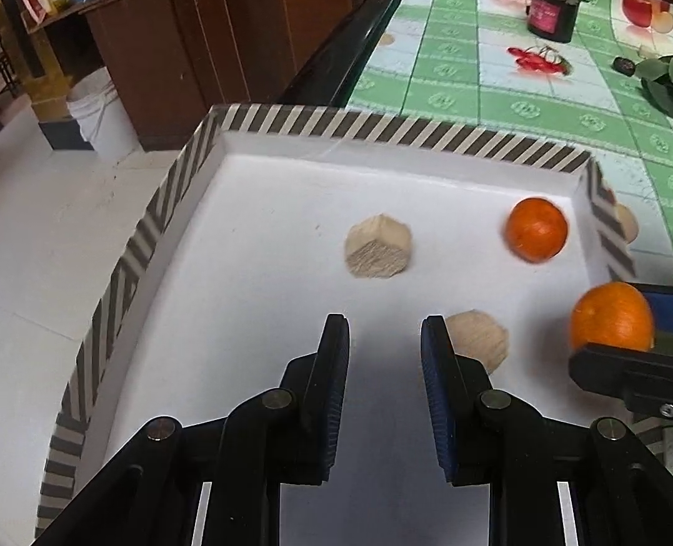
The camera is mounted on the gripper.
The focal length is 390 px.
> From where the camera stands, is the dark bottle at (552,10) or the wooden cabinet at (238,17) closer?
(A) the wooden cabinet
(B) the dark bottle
(B)
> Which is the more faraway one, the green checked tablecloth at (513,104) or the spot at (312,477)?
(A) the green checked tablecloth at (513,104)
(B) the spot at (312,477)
(A)
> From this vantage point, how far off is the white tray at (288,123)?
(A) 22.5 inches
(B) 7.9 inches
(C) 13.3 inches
(B)
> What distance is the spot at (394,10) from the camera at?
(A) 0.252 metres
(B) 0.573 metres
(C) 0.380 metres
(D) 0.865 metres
(C)
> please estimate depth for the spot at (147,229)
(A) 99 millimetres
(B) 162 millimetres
(B)
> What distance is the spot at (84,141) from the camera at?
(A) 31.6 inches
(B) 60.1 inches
(B)
